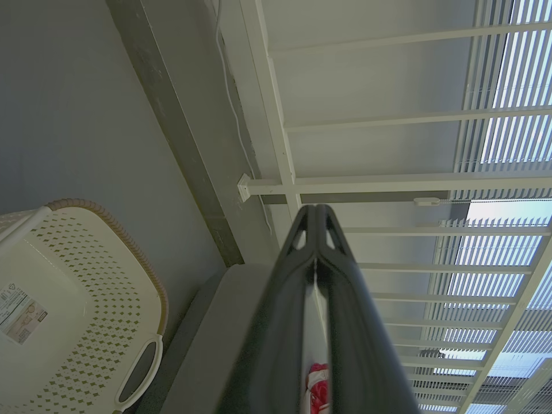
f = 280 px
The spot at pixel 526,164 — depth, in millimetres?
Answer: About 755 mm.
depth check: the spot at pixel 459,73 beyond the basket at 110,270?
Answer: Yes.
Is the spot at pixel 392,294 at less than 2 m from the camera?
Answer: Yes.
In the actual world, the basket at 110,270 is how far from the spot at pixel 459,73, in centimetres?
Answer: About 97.0 cm.
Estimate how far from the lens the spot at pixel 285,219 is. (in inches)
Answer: About 48.0 in.
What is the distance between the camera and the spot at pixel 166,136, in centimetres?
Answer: About 68.8 cm.
